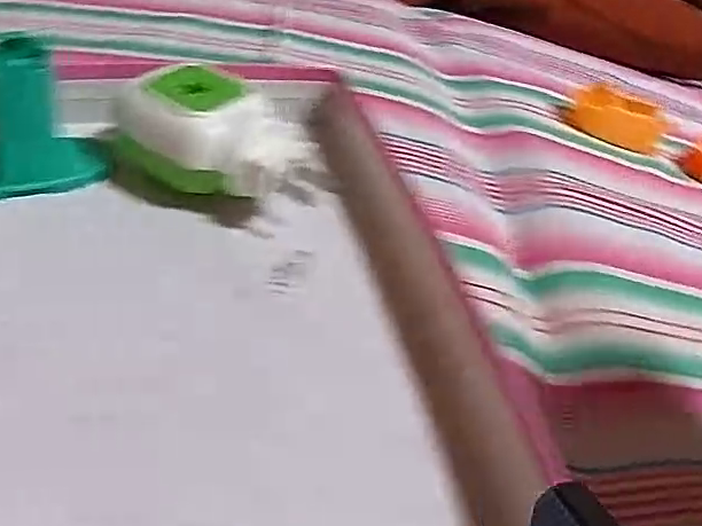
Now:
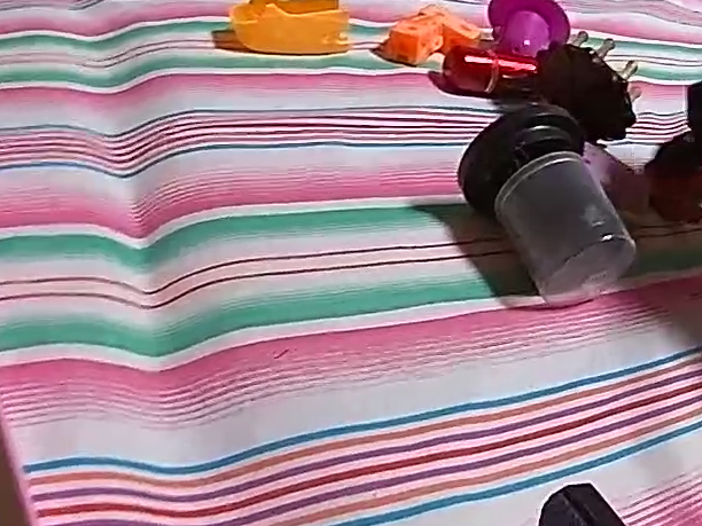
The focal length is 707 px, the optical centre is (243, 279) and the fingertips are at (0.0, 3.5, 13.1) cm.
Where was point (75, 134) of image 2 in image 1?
[454, 159]
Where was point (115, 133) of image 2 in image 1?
[484, 170]
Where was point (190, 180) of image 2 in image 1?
[567, 232]
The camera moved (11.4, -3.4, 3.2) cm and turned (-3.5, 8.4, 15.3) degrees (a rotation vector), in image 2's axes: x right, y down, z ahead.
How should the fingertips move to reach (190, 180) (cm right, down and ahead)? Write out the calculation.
Match in image 1: (567, 232)
Lens distortion: too large to triangulate
Estimated depth ≈ 29.4 cm
Right of the camera = (x − centre x) × depth ÷ focal length = (190 − 243) × 29.4 ÷ 707 = -2.2 cm
Down from the camera = (y − centre y) × depth ÷ focal length = (180 − 279) × 29.4 ÷ 707 = -4.1 cm
Offset = (right, down, depth) − fingertips = (-2.2, -4.1, 29.4) − (0.0, 3.5, 13.1) = (-2.2, -7.6, 16.3) cm
Between the fingers? no
